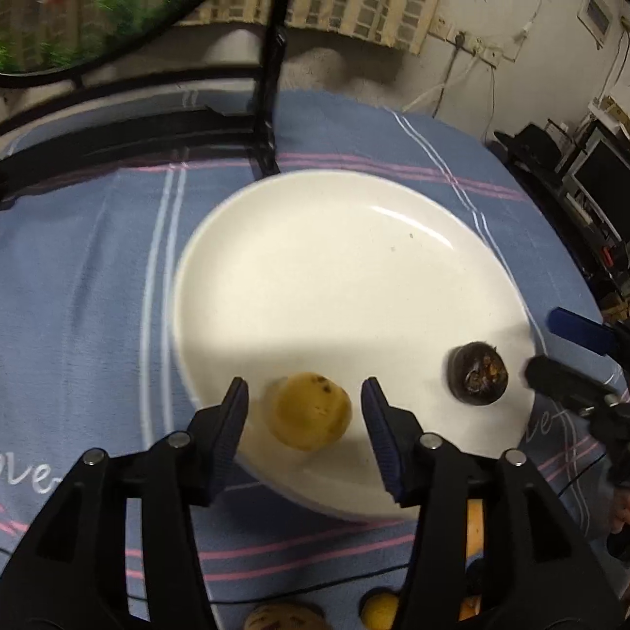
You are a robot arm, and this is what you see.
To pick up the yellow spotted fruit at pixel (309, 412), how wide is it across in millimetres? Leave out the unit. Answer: 36
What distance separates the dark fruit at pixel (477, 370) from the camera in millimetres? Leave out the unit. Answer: 161
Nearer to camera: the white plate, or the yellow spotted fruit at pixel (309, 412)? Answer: yellow spotted fruit
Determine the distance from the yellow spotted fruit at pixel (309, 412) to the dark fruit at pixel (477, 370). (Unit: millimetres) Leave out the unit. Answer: 112
